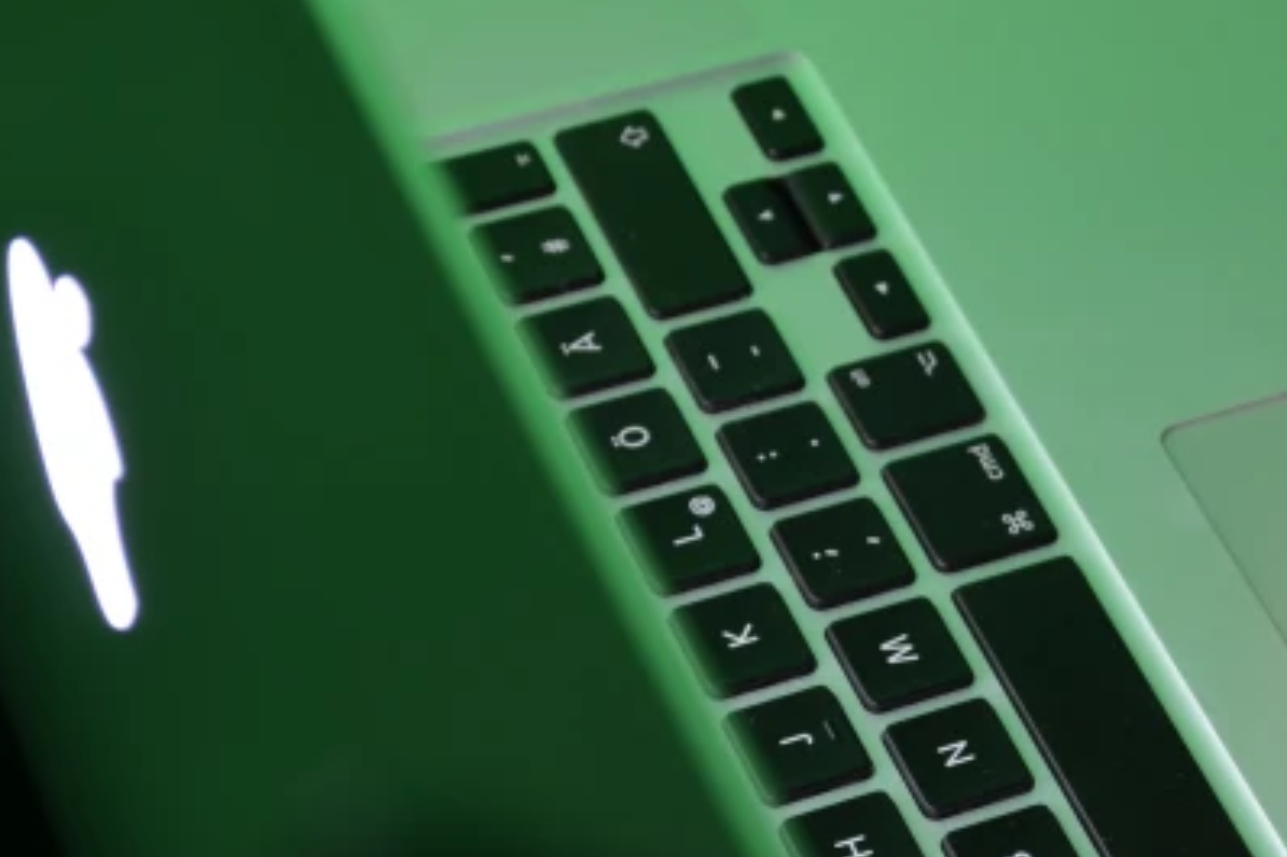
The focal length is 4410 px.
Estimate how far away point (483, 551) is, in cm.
41.1
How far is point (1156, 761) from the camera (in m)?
0.653
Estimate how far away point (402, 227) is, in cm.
42.0
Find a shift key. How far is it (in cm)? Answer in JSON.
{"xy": [651, 215], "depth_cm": 69.8}
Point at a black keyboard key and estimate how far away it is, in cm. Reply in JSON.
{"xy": [1165, 839], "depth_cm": 64.4}
